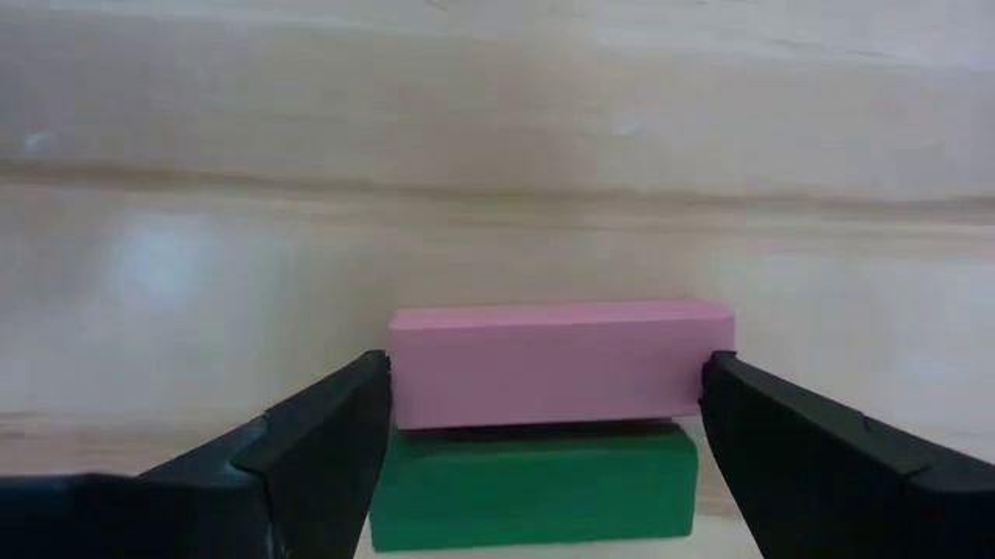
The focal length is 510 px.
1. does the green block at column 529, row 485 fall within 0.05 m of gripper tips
yep
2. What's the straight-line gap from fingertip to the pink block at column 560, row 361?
roughly 0.6 cm
